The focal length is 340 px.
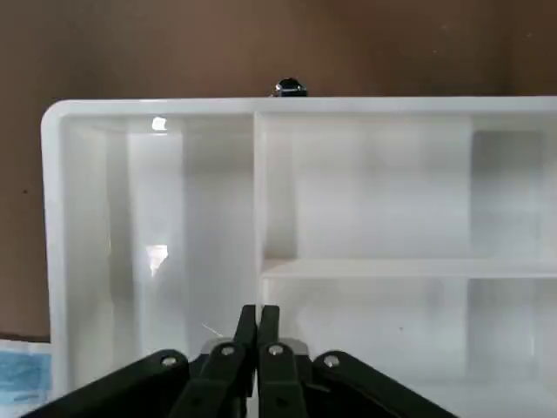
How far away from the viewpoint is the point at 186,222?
0.164 m

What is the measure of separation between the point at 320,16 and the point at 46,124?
0.280 meters

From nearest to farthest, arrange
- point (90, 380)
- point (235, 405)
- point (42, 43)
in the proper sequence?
point (235, 405), point (90, 380), point (42, 43)

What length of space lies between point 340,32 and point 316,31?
0.024 metres

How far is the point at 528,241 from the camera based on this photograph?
0.166 metres

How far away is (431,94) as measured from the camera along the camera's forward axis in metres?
0.334

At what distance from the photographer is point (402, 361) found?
17.1 centimetres

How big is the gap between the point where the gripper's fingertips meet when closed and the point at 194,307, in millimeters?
35

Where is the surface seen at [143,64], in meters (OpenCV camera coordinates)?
(-0.128, -0.139, 0.314)

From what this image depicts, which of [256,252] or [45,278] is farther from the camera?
[45,278]

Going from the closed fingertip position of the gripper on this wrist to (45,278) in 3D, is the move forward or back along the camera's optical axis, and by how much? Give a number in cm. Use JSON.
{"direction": "forward", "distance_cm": 16.2}

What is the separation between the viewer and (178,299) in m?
0.165

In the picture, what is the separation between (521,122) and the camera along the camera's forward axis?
16.3 centimetres

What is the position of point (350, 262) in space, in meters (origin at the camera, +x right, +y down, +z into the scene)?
(0.034, 0.023, 0.163)

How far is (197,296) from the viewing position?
0.541 ft

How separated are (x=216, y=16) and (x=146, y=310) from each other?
0.913 feet

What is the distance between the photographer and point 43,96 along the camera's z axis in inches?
12.17

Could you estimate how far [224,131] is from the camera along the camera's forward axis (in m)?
0.160

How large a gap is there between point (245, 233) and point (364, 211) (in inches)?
2.34

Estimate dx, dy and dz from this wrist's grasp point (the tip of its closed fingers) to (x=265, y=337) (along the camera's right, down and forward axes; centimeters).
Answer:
(0.3, -0.6, -3.4)

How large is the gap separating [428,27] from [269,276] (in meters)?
0.314

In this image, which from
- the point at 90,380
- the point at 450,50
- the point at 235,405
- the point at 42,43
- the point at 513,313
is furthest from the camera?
the point at 450,50

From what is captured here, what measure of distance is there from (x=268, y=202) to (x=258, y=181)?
1.2 centimetres

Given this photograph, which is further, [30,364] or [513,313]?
[30,364]

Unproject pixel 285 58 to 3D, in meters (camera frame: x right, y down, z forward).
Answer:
(0.005, -0.149, 0.322)

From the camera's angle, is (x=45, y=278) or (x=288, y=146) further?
(x=45, y=278)

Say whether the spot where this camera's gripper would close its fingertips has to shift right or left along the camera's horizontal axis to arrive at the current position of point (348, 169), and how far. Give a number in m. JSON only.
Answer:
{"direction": "right", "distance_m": 0.042}
